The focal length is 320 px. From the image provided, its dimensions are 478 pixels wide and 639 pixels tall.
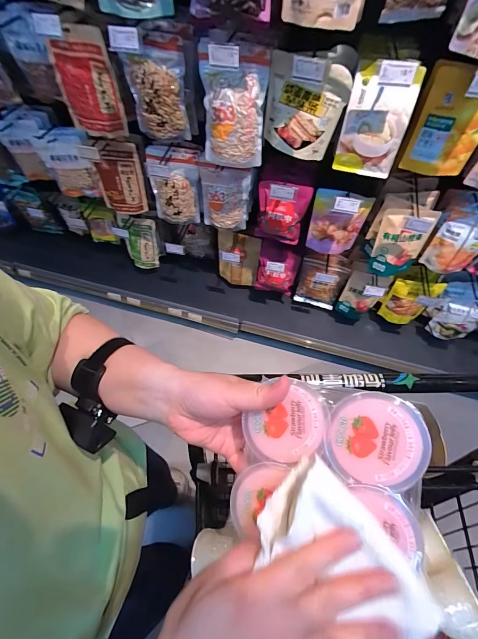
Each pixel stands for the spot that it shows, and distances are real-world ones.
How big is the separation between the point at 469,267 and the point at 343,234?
1.562 ft

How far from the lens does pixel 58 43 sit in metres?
0.883

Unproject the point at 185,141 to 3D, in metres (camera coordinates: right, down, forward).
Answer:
(-0.178, -0.601, 1.073)

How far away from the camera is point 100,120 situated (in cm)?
99.9

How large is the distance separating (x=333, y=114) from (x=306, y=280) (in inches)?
27.34

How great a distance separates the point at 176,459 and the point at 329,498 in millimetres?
1264

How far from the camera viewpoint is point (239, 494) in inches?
10.16

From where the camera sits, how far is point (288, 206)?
104.0 centimetres

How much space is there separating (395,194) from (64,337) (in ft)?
3.585

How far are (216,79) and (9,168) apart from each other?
1.071m

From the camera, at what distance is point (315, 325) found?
162.0 centimetres

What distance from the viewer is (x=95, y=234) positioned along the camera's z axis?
1.624m

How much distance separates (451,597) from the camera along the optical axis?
1.135 feet

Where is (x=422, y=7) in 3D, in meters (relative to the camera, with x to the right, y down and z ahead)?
(0.358, -0.607, 0.613)

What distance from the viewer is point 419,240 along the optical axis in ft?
3.430

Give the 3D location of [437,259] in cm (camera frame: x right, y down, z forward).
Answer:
(70.6, -21.4, 111.3)

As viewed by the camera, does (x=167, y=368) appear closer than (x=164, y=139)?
Yes

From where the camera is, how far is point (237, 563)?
22.2cm

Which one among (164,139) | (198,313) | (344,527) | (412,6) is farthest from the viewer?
(198,313)

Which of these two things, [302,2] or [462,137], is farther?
[462,137]

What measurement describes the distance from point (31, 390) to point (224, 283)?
4.550 feet

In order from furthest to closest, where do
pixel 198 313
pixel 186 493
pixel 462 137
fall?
pixel 198 313 → pixel 186 493 → pixel 462 137

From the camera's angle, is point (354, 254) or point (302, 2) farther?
point (354, 254)
